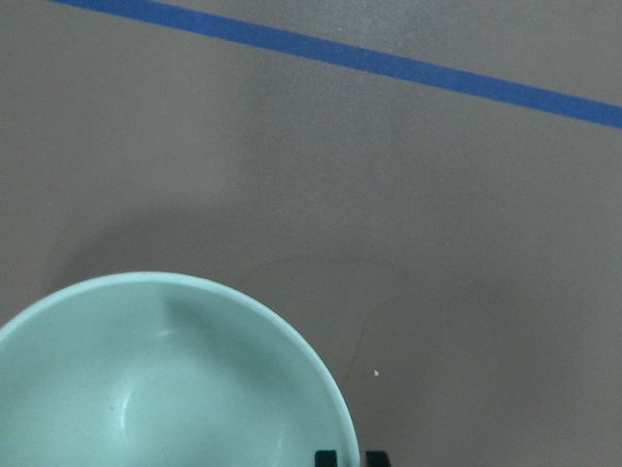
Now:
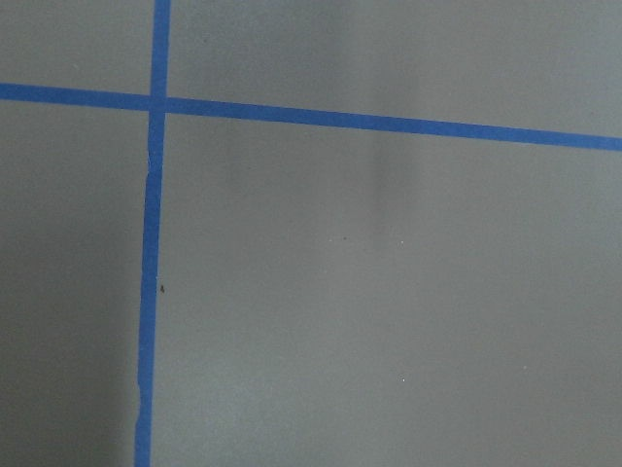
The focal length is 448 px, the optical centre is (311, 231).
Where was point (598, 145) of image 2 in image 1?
out of view
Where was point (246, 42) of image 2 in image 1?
out of view
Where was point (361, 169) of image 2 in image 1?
out of view
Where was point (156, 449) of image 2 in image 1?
out of view
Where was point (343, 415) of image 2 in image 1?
out of view
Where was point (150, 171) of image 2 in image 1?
out of view
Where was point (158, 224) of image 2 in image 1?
out of view
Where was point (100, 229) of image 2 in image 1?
out of view
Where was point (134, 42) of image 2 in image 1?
out of view
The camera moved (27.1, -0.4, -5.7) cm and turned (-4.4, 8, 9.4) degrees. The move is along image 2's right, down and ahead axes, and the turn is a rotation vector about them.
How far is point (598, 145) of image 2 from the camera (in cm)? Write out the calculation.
Match in image 1: out of view, so can't triangulate
Depth ≈ 34.7 cm
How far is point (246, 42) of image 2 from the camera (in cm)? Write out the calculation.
Match in image 1: out of view, so can't triangulate
Depth ≈ 29.9 cm
